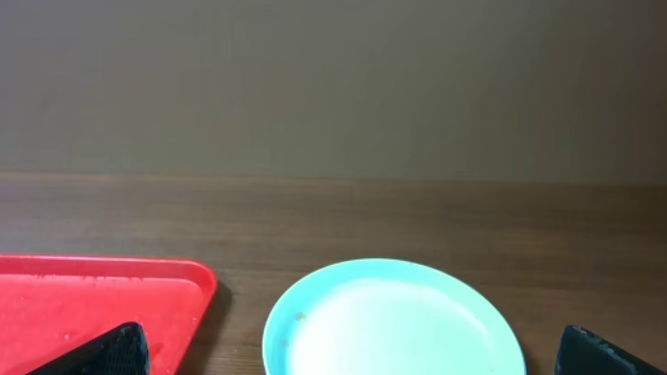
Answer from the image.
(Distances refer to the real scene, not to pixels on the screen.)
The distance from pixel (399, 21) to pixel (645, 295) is 40.8 cm.
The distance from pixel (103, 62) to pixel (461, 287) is 54.8 cm.
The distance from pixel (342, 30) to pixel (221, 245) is 30.9 cm.
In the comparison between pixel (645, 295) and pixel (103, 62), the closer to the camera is pixel (645, 295).
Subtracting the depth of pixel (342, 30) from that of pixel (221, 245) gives -7.6 cm.
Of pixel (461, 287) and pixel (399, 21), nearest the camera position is pixel (461, 287).
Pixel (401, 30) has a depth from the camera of 54.5 cm.
